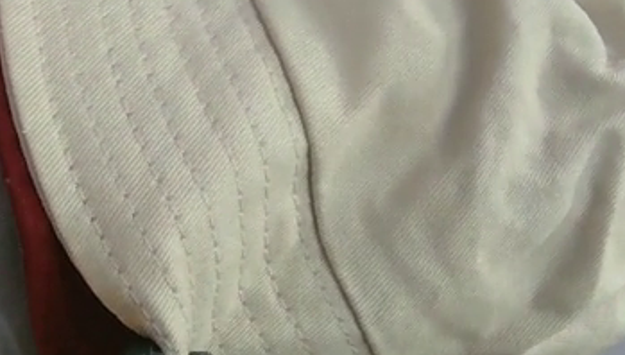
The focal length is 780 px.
Input: What is the distance between the camera and the spot at pixel <38, 147>?
Options: 7 cm | 12 cm | 23 cm
Output: 12 cm
Input: Could you check which is nearer to the camera, the spot at pixel <20, 303> or the spot at pixel <611, 305>?
Options: the spot at pixel <611, 305> | the spot at pixel <20, 303>
Output: the spot at pixel <20, 303>
Input: Camera distance of the spot at pixel <178, 151>?
Options: 13 cm | 6 cm | 29 cm | 60 cm
Output: 13 cm
Input: Is the spot at pixel <507, 151> at less than 9 cm from the camera?
Options: No | Yes
Output: No
Input: For this image, determine the depth of the spot at pixel <99, 106>.
Options: 7 cm | 13 cm | 24 cm | 4 cm
Output: 13 cm
Input: Depth reading at the spot at pixel <97, 52>?
Options: 8 cm | 14 cm
Output: 14 cm
